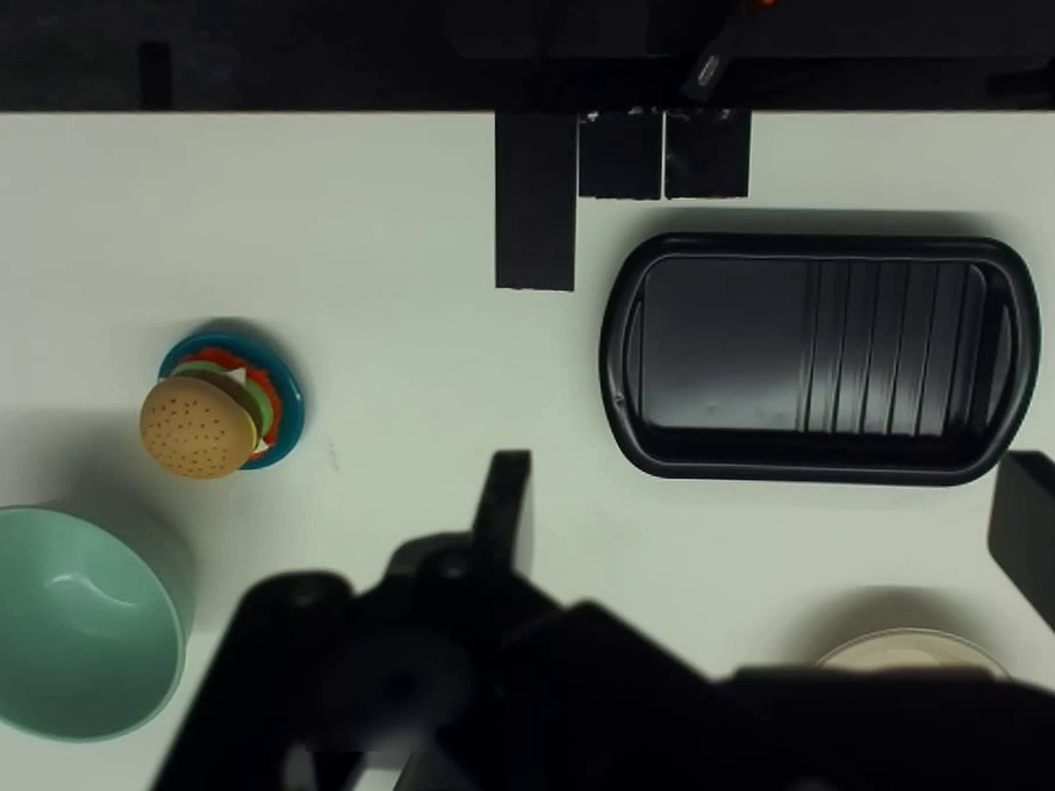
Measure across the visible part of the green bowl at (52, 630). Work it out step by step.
Actual size ≈ 14.7 cm
Edges: (39, 737), (68, 512)
Apparent size = √((68 - 39)² + (737 - 512)²) = 227 px
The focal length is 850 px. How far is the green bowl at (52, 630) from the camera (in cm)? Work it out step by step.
Distance from the camera = focal length · actual size / apparent size = 850 · 14.7 / 227 = 55.0 cm
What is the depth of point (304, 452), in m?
0.581
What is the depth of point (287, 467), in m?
0.585
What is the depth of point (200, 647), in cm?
63.4
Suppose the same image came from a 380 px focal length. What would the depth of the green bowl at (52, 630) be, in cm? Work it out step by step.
Distance from the camera = focal length · actual size / apparent size = 380 · 14.7 / 227 = 24.6 cm
